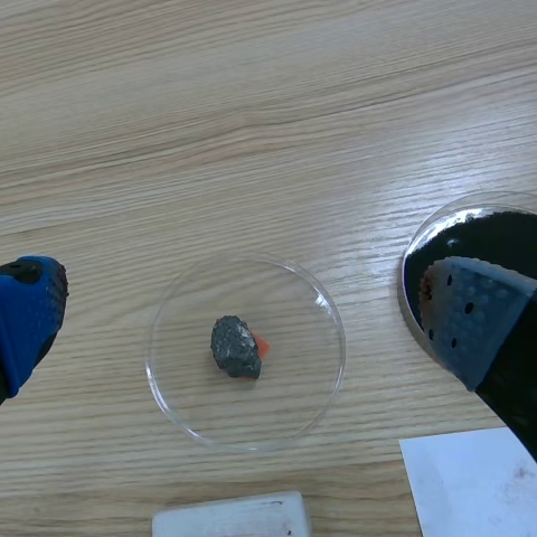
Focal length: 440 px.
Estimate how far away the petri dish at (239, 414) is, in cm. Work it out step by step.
Physical span: about 9.3 cm
Edge pixels: (242, 450), (250, 253)
Span in the image = sqrt((250 - 242)^2 + (450 - 253)^2) = 197 px
Depth = focal length * physical span / span in the image = 440 * 9.3 / 197 = 20.8 cm
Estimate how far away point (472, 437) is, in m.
0.177
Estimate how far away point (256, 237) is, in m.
0.227
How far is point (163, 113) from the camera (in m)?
0.266
